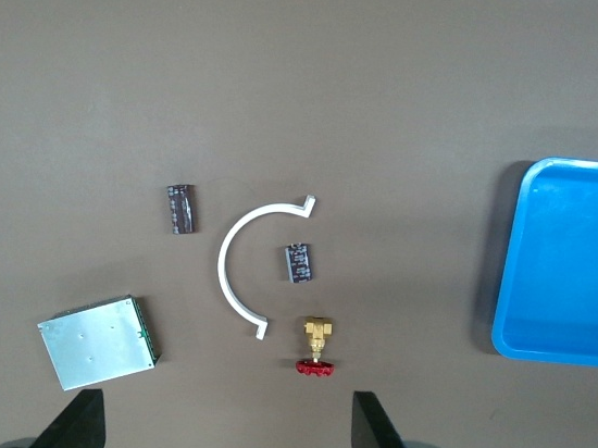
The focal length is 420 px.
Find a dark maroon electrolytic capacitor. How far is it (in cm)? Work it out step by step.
Pixel: (179, 193)
Opposite edges: (180, 185), (182, 232)
Apparent size = √((182 - 180)² + (232 - 185)²) = 47 px
Physical size ≈ 6.0 cm
Depth = focal length · physical size / apparent size = 420 · 6.0 / 47 = 53.6 cm
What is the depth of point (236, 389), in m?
0.595
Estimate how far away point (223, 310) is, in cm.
57.6
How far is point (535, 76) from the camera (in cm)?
52.3
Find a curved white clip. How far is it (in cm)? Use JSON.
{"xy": [278, 207], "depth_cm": 52.7}
